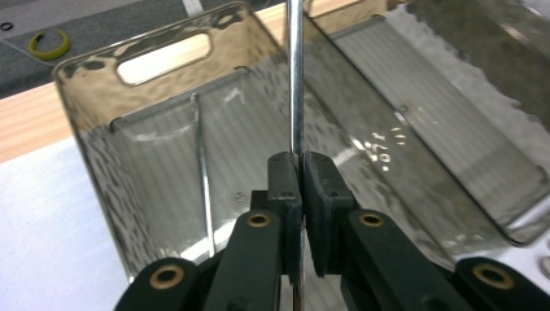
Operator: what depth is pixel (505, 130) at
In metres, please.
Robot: 0.282
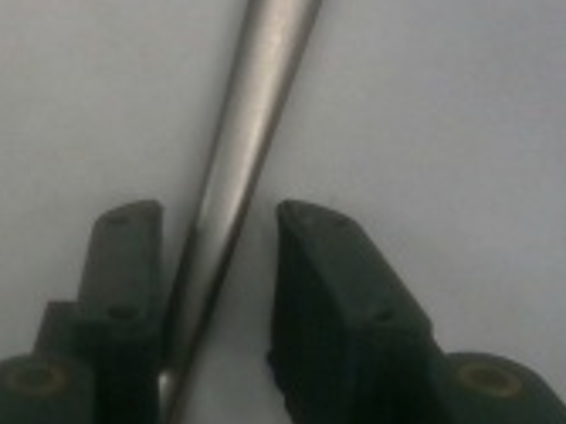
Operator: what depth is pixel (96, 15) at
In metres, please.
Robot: 0.107
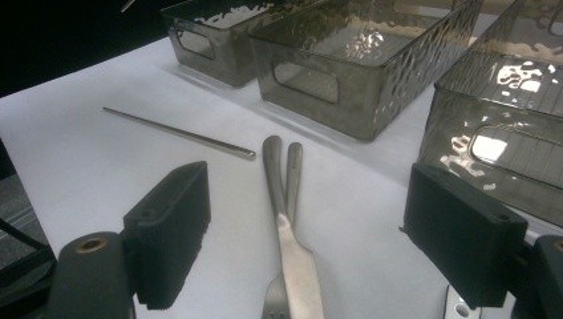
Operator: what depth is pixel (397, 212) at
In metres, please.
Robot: 0.214
